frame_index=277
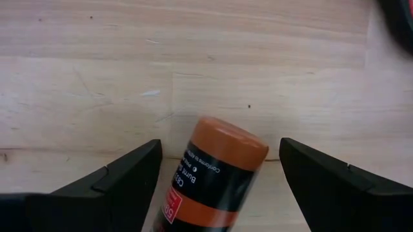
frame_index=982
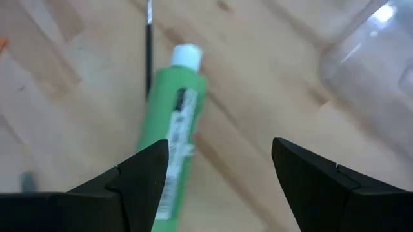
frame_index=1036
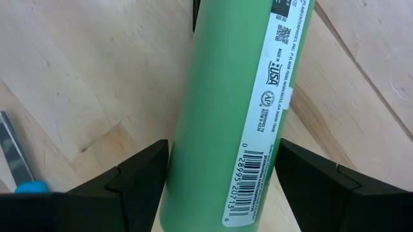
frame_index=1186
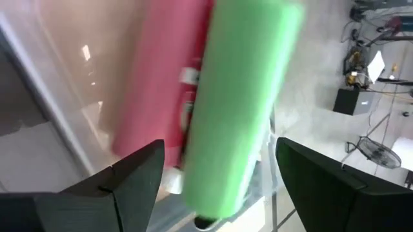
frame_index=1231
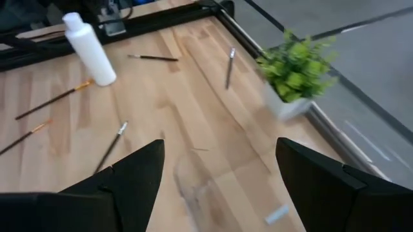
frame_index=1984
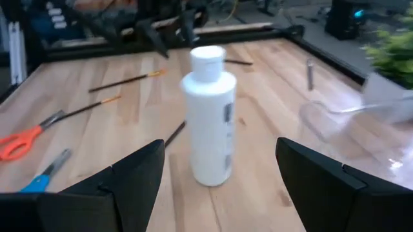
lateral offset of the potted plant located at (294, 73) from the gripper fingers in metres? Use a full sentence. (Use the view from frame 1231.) The side-to-side move that centers the gripper on the potted plant located at (294, 73) is 0.116 m to the right.
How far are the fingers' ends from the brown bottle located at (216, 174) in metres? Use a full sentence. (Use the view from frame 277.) Distance from the claw tips to the brown bottle located at (216, 174) is estimated at 0.025 m.
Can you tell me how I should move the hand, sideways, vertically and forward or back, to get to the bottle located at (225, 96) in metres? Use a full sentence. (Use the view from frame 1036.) The gripper-frame move from the fingertips to the bottle located at (225, 96) is 0.003 m to the left, 0.034 m up and 0.020 m back.
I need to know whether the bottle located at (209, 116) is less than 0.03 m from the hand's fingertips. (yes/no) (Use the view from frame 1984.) no
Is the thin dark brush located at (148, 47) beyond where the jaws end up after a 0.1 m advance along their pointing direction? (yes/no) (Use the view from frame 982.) yes
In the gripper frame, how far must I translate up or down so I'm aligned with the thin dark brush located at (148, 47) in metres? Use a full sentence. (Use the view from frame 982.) In the gripper frame, the vertical correction needed to align with the thin dark brush located at (148, 47) is 0.043 m up.
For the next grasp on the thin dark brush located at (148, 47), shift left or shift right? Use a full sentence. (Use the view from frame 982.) Measured against the claw, the thin dark brush located at (148, 47) lies left.
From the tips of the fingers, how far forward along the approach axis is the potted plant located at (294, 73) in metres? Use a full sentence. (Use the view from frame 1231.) The approach depth from the fingertips to the potted plant located at (294, 73) is about 0.207 m.
